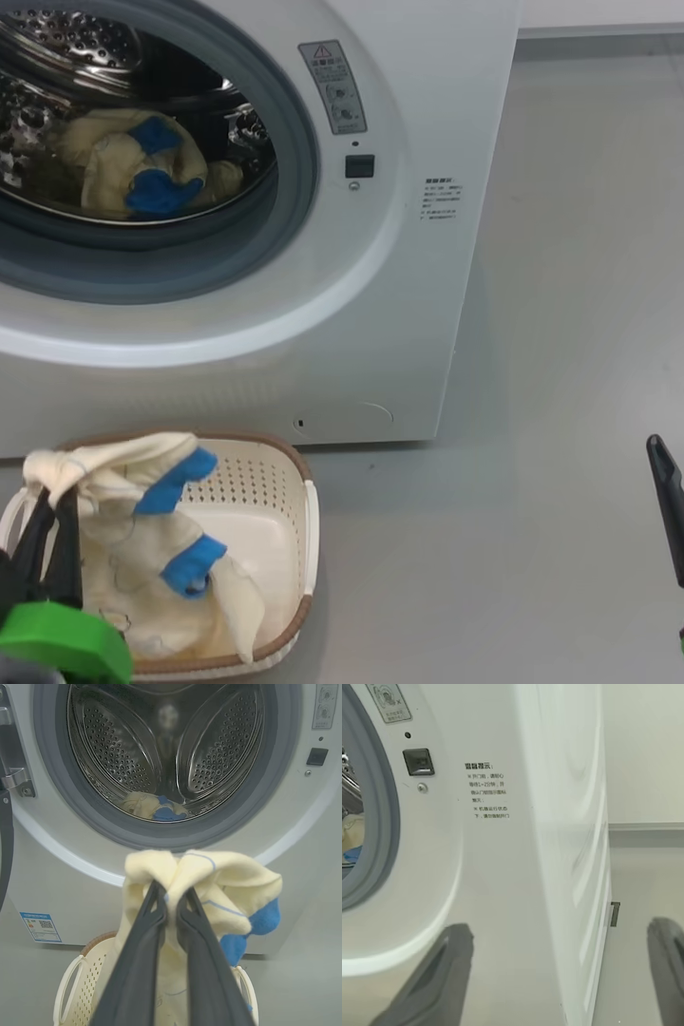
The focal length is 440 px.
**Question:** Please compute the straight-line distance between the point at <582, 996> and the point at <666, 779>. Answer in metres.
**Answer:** roughly 0.560m

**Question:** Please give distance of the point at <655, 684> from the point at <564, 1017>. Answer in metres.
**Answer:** roughly 0.666m

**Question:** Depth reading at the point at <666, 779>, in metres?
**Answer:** roughly 0.934m

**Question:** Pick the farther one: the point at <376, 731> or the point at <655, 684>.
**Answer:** the point at <655, 684>

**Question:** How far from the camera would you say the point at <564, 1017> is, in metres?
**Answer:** roughly 0.478m

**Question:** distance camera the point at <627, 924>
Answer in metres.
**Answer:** roughly 0.852m

